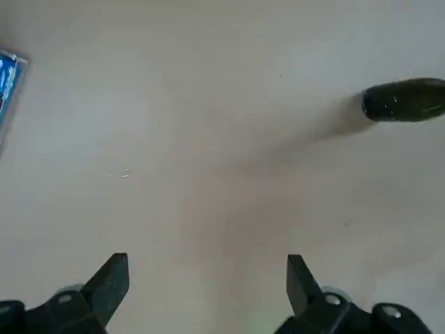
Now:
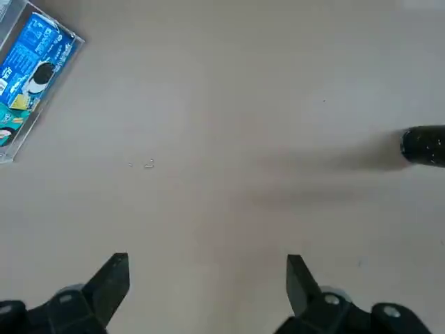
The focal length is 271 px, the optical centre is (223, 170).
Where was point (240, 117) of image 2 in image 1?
[205, 110]
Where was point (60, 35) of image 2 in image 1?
[0, 60]
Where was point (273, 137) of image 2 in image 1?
[242, 122]
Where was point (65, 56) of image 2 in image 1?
[11, 81]
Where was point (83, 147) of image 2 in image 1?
[55, 171]
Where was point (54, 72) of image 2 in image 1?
[4, 100]
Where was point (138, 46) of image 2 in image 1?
[87, 57]
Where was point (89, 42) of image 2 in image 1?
[33, 60]
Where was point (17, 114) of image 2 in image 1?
out of view
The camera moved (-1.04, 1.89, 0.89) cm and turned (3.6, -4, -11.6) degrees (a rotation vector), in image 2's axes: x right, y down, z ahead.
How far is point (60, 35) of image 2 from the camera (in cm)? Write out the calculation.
Match in image 1: (0, 60)
Lens distortion: small
With the camera's turn undone = (0, 60) rotated by (-3.6, 4, 11.6) degrees = (58, 47)
Shift in y = 47 - 35 = 12 px
Pixels from centre = 47 - 170 = -123 px
Depth = (focal length · move down - pixels from centre · move ahead) / shift = (271 · 1.89 - (-123) · 0.89) / 12 = (512.19 - (-109.47)) / 12 = 621.66 / 12 = 51.8 cm
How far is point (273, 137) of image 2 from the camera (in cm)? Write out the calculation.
Match in image 1: (242, 122)
Lens distortion: small
With the camera's turn undone = (242, 122) rotated by (-3.6, 4, 11.6) degrees = (268, 146)
Shift in y = 146 - 137 = 9 px, too small to triangulate
Depth by eye ≈ 60.5 cm
